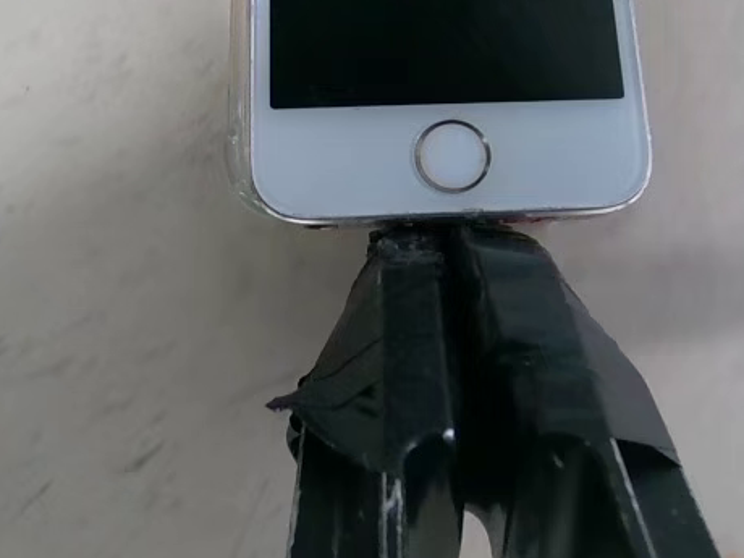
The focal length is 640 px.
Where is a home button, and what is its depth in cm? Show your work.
Position in the image: (448, 157)
Opposite edges: (414, 156), (487, 156)
Size in pixels = 487 - 414 = 73 px
Real size ≈ 1.0 cm
Depth = focal length × real size / size in pixels = 640 × 1.0 / 73 = 8.8 cm
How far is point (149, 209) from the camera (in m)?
0.10
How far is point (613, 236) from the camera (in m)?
0.10
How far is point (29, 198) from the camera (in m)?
0.10
